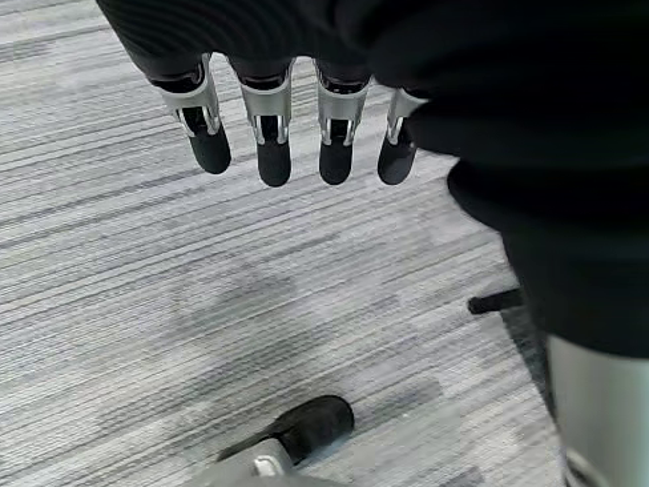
farther-by the spot at (36, 201) vs the spot at (472, 213): 43 cm
the spot at (411, 233) depth estimate: 61 cm
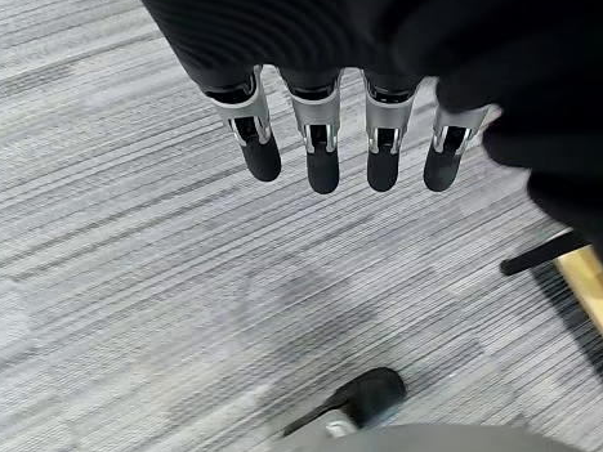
the spot at (81, 125) depth estimate: 61 cm
